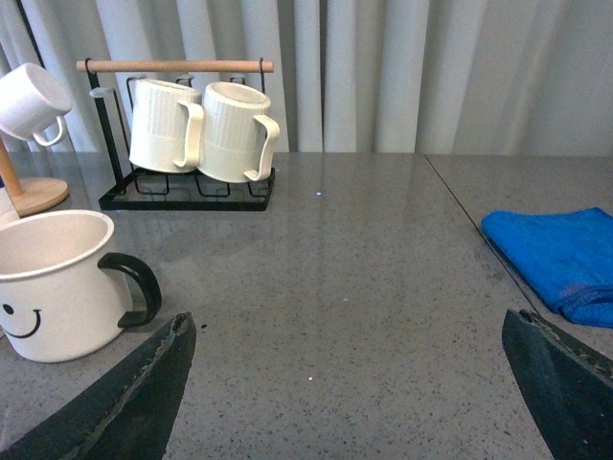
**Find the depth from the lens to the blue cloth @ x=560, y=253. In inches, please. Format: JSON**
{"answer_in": 15.3}

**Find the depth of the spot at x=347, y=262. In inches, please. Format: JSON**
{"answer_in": 16.1}

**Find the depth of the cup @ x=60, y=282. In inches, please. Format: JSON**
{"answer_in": 10.0}

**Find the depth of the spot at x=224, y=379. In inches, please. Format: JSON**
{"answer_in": 10.9}

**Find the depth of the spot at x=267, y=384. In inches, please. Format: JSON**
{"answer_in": 10.7}

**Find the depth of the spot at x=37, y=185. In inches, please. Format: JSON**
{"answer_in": 21.9}

